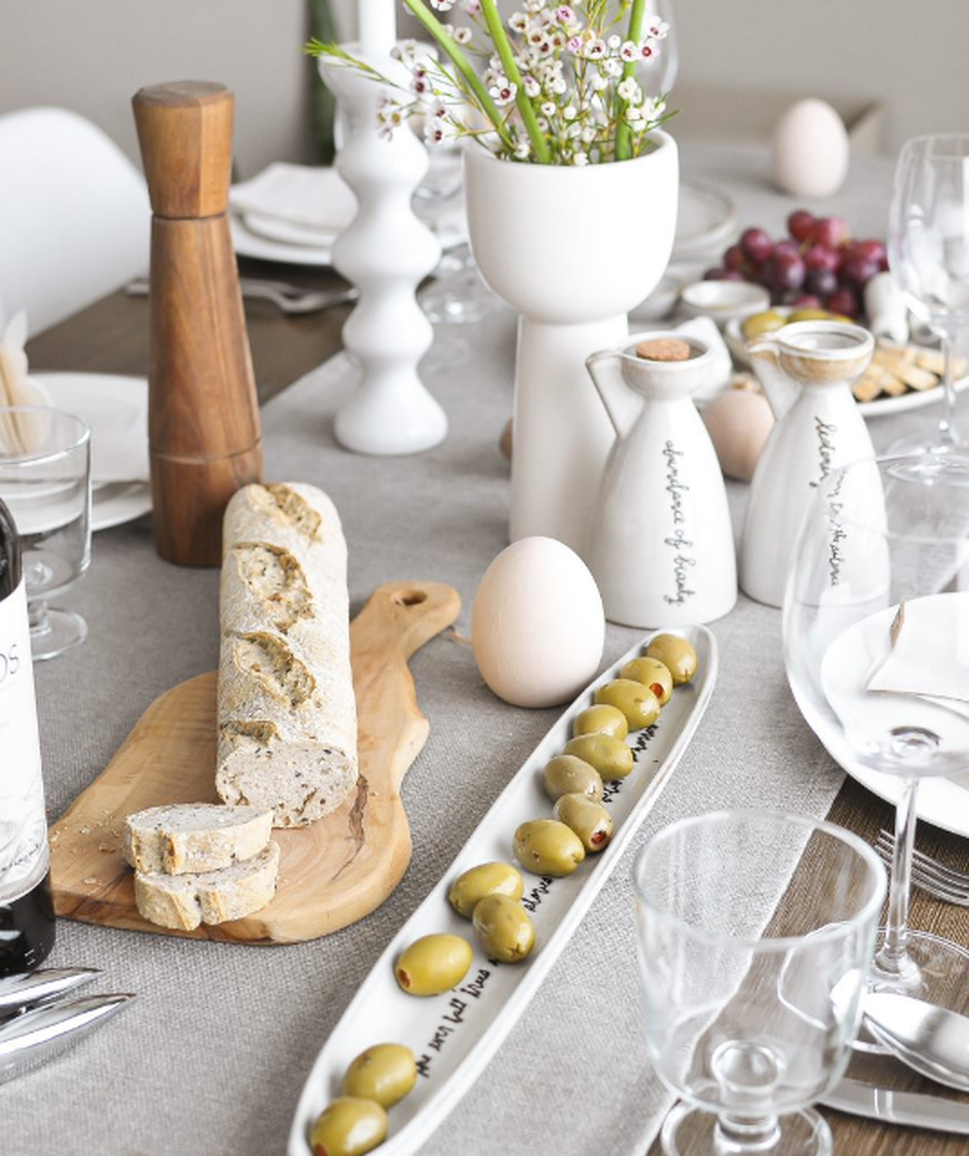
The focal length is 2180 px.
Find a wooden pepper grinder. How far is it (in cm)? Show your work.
Pixel: (196, 324)
Edge pixels: (185, 82), (203, 562)
Size in the image = sqrt((203 - 185)^2 + (562 - 82)^2) = 480 px
Actual size ≈ 21.5 cm
Depth = focal length * actual size / size in the image = 2180 * 21.5 / 480 = 97.6 cm
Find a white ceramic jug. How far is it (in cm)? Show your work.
Pixel: (658, 495)
Edge pixels: (648, 333), (669, 625)
Size in the image = sqrt((669 - 648)^2 + (625 - 333)^2) = 293 px
Actual size ≈ 12.3 cm
Depth = focal length * actual size / size in the image = 2180 * 12.3 / 293 = 91.5 cm
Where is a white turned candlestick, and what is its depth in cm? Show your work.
Pixel: (385, 273)
Edge pixels: (357, 46), (396, 450)
Size in the image = sqrt((396 - 357)^2 + (450 - 46)^2) = 406 px
Actual size ≈ 20.2 cm
Depth = focal length * actual size / size in the image = 2180 * 20.2 / 406 = 108.5 cm
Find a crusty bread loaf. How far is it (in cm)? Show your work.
Pixel: (284, 654)
Edge pixels: (281, 484), (288, 824)
Size in the image = sqrt((288 - 281)^2 + (824 - 484)^2) = 340 px
Actual size ≈ 13.0 cm
Depth = focal length * actual size / size in the image = 2180 * 13.0 / 340 = 83.4 cm
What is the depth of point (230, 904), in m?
0.742
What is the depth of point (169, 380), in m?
0.976
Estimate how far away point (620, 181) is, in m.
0.893
